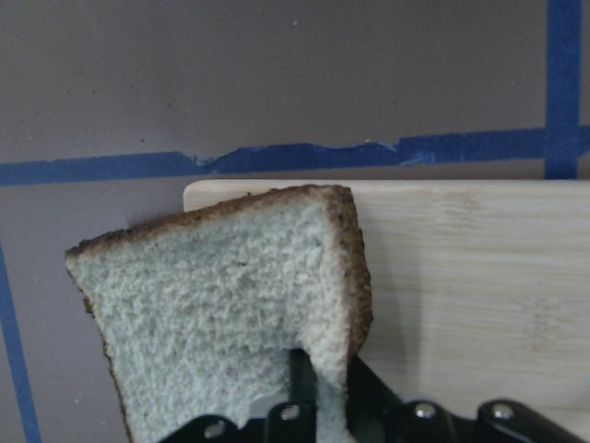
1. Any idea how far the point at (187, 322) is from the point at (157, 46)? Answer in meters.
0.103 meters
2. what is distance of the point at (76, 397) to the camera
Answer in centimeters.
20.8 centimeters
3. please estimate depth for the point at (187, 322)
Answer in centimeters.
15.0 centimeters
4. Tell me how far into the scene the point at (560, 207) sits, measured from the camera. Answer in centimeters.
13.6 centimeters
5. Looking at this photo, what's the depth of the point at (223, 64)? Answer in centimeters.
15.9 centimeters
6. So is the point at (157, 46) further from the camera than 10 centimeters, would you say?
Yes
